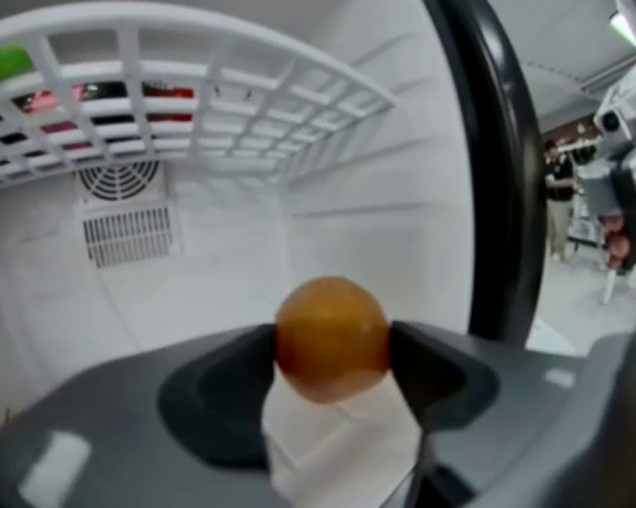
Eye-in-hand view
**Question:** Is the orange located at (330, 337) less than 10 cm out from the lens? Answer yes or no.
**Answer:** yes

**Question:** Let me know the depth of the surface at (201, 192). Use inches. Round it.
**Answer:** ~7 in

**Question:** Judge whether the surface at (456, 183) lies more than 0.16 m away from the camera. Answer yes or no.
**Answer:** no

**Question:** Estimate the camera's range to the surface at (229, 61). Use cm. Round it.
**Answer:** ~16 cm

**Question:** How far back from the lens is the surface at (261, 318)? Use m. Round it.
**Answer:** ~0.24 m

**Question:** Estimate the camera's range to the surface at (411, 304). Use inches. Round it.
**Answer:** ~5 in

